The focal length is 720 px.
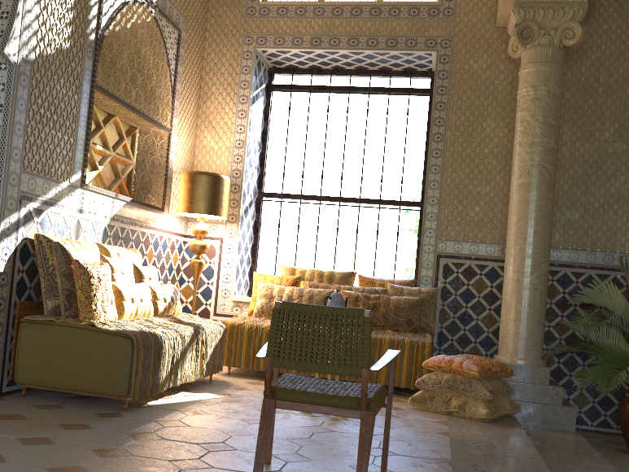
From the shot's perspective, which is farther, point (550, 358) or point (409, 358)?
point (550, 358)

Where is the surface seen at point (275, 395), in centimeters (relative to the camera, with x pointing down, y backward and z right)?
(103, -461, -25)

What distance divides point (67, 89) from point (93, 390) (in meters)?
3.19

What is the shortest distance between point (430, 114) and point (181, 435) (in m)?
7.65

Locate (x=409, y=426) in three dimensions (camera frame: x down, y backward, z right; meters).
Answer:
(1.91, -7.25, 0.96)

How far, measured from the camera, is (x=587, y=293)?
929 centimetres

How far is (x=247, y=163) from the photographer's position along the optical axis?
1149cm

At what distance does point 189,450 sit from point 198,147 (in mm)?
6903

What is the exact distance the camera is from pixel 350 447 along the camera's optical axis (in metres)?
6.01

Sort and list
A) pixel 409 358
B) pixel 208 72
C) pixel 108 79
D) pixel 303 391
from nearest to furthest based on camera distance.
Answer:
pixel 303 391
pixel 108 79
pixel 409 358
pixel 208 72

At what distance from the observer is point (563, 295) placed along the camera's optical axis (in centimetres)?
1037

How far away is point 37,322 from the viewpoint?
6725 millimetres

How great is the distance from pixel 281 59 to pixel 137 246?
167 inches

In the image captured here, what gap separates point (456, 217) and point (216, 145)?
3.89m

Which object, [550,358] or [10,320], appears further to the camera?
[550,358]

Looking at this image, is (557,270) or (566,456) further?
(557,270)

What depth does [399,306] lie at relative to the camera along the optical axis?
999 centimetres

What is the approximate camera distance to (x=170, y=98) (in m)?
10.3

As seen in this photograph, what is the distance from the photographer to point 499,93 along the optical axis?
10.7m

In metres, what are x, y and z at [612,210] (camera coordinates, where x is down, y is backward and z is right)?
(-0.36, -10.36, 4.18)

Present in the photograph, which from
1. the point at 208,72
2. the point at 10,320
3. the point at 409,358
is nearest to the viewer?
the point at 10,320

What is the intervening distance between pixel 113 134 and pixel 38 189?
238 centimetres

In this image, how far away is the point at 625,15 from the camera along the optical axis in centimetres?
1056
